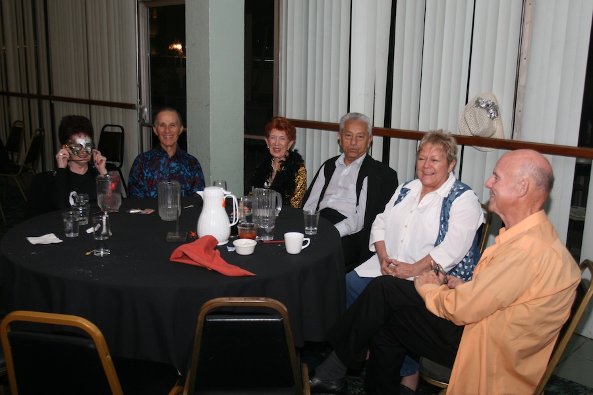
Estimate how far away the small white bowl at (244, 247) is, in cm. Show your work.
Opposite edges: (232, 243), (256, 243)
Physical size ≈ 10.8 cm
Size in pixels = 256 - 232 = 24 px
Focal length ≈ 510 px
Distance = focal length × physical size / size in pixels = 510 × 10.8 / 24 = 229.5 cm
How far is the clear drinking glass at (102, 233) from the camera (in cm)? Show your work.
Opposite edges: (100, 215), (102, 256)
Physical size ≈ 19.3 cm
Size in pixels = √((102 - 100)² + (256 - 215)²) = 41 px
Distance = focal length × physical size / size in pixels = 510 × 19.3 / 41 = 240.1 cm
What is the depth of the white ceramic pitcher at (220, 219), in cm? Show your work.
Opposite edges: (217, 186), (218, 245)
Physical size ≈ 27.1 cm
Size in pixels = √((218 - 217)² + (245 - 186)²) = 59 px
Distance = focal length × physical size / size in pixels = 510 × 27.1 / 59 = 234.3 cm
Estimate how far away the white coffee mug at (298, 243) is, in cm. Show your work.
Opposite edges: (284, 242), (310, 242)
Physical size ≈ 11.5 cm
Size in pixels = 310 - 284 = 26 px
Distance = focal length × physical size / size in pixels = 510 × 11.5 / 26 = 225.6 cm
